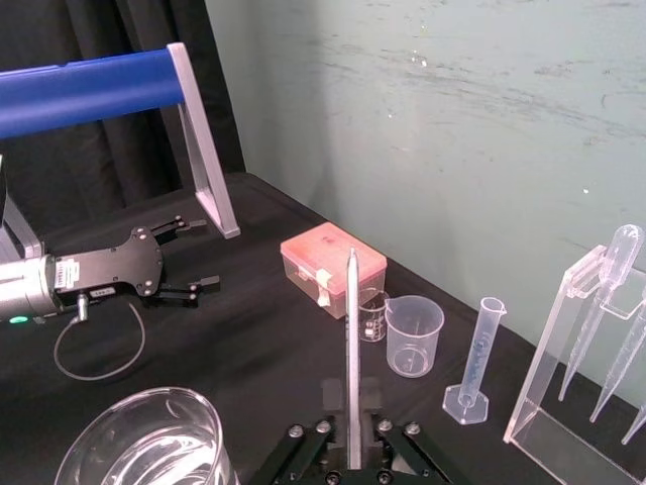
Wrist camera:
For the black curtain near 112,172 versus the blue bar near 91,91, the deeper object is the black curtain.
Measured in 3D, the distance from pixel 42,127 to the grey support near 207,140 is 0.20 meters.
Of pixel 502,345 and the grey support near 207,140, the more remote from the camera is the grey support near 207,140.
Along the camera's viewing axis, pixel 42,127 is 0.49 meters out.
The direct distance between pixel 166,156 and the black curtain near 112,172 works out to 0.15 meters.
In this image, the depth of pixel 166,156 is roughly 1.09 meters.
